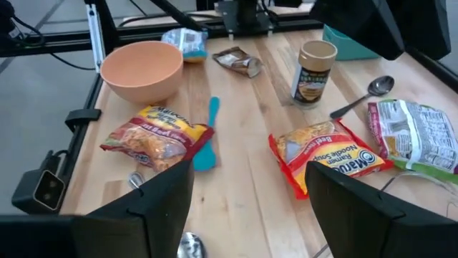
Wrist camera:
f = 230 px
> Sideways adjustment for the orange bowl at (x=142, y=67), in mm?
189 millimetres left.
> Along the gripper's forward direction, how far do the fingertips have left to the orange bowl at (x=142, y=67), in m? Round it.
Approximately 0.39 metres.
